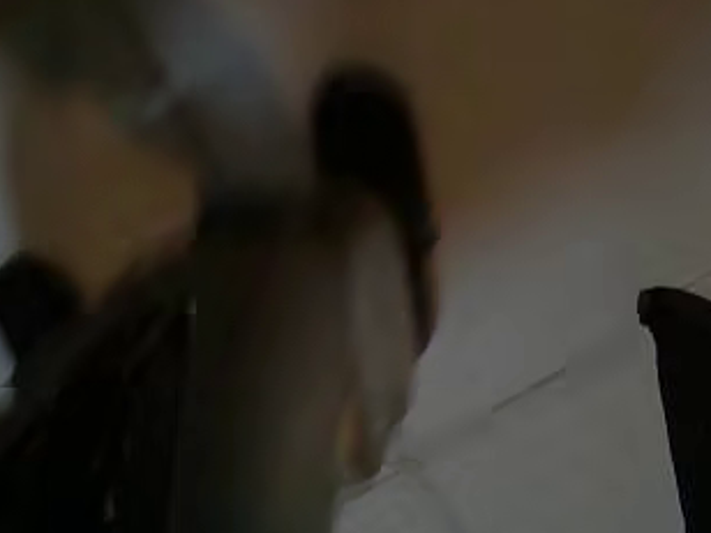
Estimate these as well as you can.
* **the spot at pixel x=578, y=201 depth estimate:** 0.597 metres
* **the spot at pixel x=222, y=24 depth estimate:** 0.574 metres
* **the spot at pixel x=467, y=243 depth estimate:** 0.608 metres
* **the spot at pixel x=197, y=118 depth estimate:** 0.591 metres
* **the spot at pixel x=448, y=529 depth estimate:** 0.668 metres
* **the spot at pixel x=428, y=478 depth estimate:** 0.658 metres
